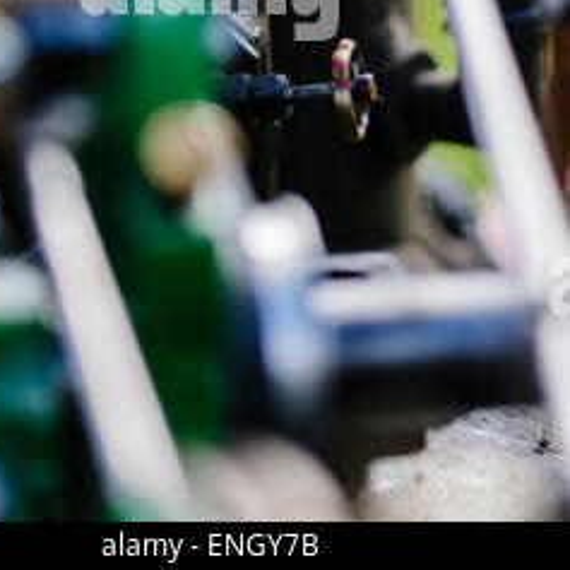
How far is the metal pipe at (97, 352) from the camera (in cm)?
113.3
